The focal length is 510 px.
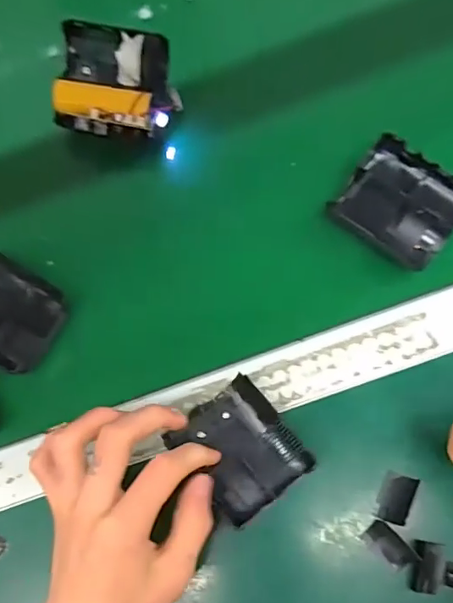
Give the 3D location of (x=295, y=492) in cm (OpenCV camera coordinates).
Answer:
(4.9, 13.5, 33.7)

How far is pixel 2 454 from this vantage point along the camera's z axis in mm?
348

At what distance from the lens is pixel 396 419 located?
1.130 ft

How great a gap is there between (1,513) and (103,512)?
0.125 m

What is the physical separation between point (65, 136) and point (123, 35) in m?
0.091

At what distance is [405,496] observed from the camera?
0.310 metres

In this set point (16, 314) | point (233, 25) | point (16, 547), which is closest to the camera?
point (16, 547)

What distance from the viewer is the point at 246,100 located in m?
0.448

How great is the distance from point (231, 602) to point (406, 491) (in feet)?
0.447

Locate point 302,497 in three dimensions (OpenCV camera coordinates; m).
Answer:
(0.054, 0.138, 0.335)

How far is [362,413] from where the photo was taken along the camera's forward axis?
1.140 ft

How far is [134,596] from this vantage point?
0.818ft

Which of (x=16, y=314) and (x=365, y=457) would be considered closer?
(x=365, y=457)

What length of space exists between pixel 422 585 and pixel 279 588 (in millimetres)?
90

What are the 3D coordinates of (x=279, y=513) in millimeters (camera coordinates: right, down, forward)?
(38, 148, 330)

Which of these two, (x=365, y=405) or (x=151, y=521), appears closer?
(x=151, y=521)

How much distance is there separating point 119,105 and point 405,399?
0.292m

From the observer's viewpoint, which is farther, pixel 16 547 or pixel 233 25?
pixel 233 25

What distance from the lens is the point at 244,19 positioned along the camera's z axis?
47.3cm

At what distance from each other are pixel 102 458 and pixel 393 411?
0.198m

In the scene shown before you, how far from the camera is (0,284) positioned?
0.387 m

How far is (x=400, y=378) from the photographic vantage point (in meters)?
0.348

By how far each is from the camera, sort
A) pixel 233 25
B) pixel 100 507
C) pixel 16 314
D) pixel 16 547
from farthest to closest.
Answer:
pixel 233 25
pixel 16 314
pixel 16 547
pixel 100 507
